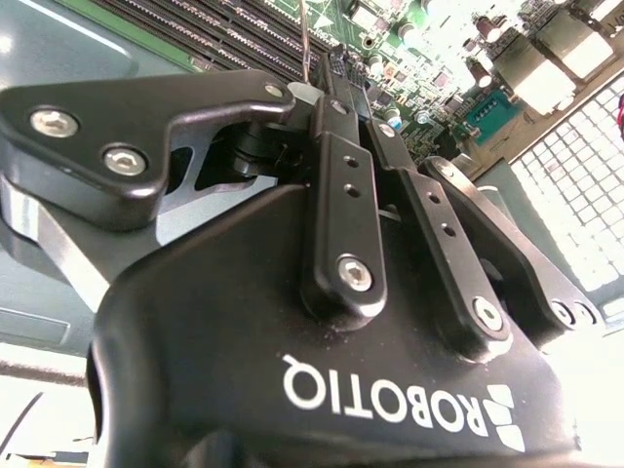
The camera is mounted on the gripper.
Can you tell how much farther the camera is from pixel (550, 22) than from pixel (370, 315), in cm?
15 cm

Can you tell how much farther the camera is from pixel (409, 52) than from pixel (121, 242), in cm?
15 cm

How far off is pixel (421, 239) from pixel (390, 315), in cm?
2 cm

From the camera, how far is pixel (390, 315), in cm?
7 cm

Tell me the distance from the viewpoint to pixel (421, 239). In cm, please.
8 cm

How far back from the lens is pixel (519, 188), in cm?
23 cm

